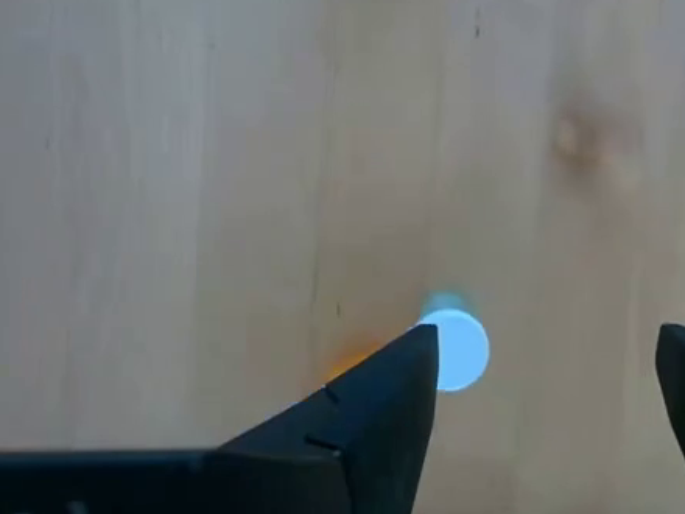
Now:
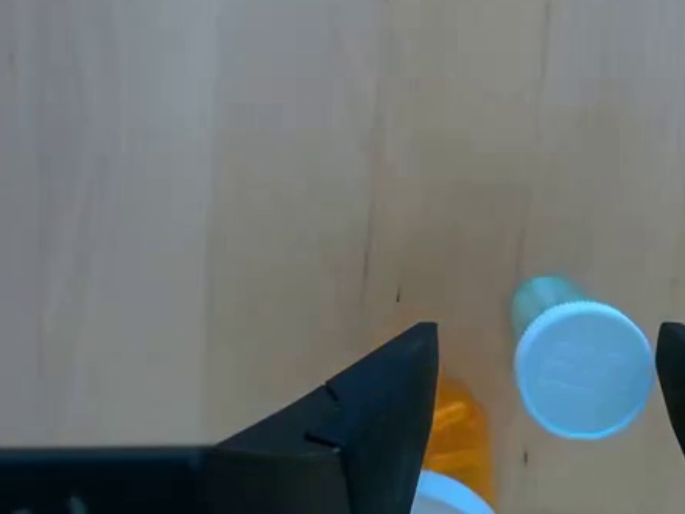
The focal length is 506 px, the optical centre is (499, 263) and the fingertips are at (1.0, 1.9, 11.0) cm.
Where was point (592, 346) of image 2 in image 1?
[449, 334]
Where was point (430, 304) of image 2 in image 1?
[360, 317]
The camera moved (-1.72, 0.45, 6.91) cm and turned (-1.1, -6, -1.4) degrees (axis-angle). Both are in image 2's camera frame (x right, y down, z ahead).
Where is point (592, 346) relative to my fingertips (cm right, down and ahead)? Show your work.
Same point in image 1: (449, 334)
Lens distortion: small
Corrected for the turn = (449, 334) rotated by (1.1, 6, 1.4) degrees = (501, 323)
Disparity in x = 501 - 592 = -91 px
Pixels from centre = 501 - 499 = 2 px
Depth = (focal length * move right - pixels from centre * move ahead) / disparity = (506 * (-1.72) - 2 * 6.91) / (-91) = (-870.32 - 13.82) / (-91) = -884.14 / (-91) = 9.7 cm
Right of the camera = (x - centre x) * depth / focal length = (592 - 499) * 9.7 / 506 = 1.8 cm
Down from the camera = (y - centre y) * depth / focal length = (346 - 263) * 9.7 / 506 = 1.6 cm
Offset = (right, down, depth) - fingertips = (1.8, 1.6, 9.7) - (1.0, 1.9, 11.0) = (0.8, -0.3, -1.3) cm
Between the fingers? yes
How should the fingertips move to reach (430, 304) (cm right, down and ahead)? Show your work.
Same point in image 1: (360, 317)
Lens distortion: small, but the parallax is too slight for a reliable depth
Depth ~ 15.6 cm
Right of the camera = (x - centre x) * depth / focal length = (430 - 499) * 15.6 / 506 = -2.1 cm
Down from the camera = (y - centre y) * depth / focal length = (304 - 263) * 15.6 / 506 = 1.3 cm
Offset = (right, down, depth) - fingertips = (-2.1, 1.3, 15.6) - (1.0, 1.9, 11.0) = (-3.1, -0.6, 4.6) cm
Between the fingers? no
